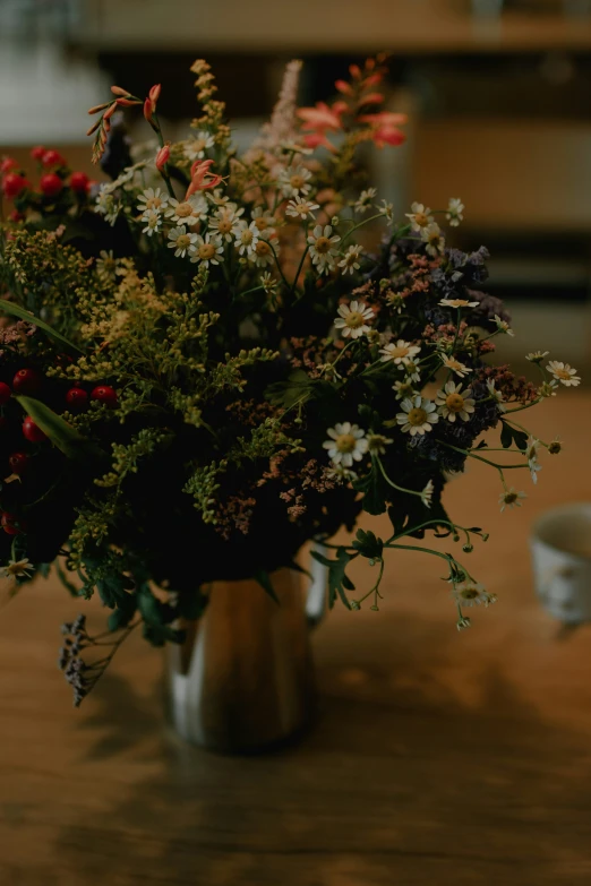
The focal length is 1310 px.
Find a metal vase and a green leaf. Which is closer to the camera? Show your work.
Metal vase: at (247, 664), depth ≈ 77.7 cm
Green leaf: at (59, 430), depth ≈ 64.6 cm
Comparison: 64.6 < 77.7
Closer: green leaf
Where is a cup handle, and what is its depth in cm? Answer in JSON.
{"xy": [316, 591], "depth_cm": 85.8}
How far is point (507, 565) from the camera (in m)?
0.998
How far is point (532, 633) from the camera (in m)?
0.906
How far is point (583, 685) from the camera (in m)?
0.849
